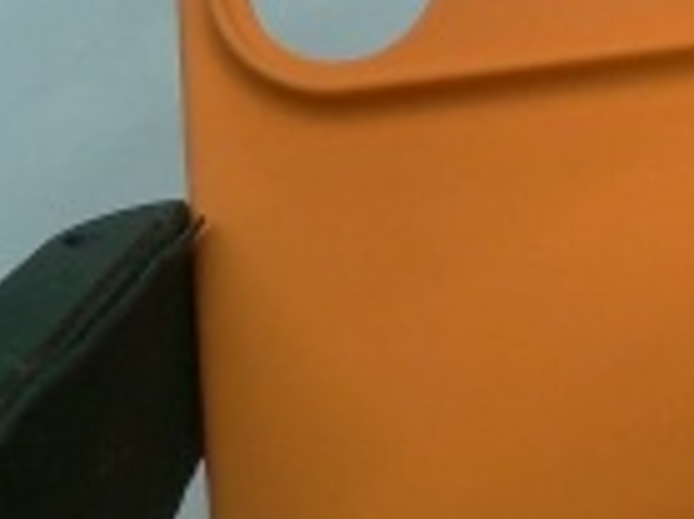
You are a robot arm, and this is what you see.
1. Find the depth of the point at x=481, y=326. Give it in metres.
0.084 metres
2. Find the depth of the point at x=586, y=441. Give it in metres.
0.082 metres
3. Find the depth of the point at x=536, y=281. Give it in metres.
0.083 metres
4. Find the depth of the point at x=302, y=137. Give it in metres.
0.088 metres
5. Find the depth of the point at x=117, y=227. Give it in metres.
0.088 metres
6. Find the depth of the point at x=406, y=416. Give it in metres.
0.085 metres
